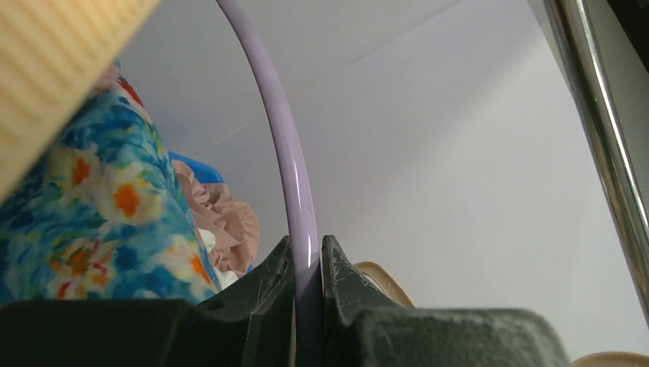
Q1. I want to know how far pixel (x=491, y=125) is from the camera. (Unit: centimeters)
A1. About 76.4 cm.

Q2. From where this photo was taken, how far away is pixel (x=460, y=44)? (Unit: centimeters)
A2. Roughly 76.4 cm.

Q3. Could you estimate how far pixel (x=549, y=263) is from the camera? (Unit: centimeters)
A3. Estimated at 76.4 cm.

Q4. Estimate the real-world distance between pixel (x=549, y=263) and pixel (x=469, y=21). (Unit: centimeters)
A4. Approximately 59.5 cm.

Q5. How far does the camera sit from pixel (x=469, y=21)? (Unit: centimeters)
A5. Its depth is about 75.8 cm.

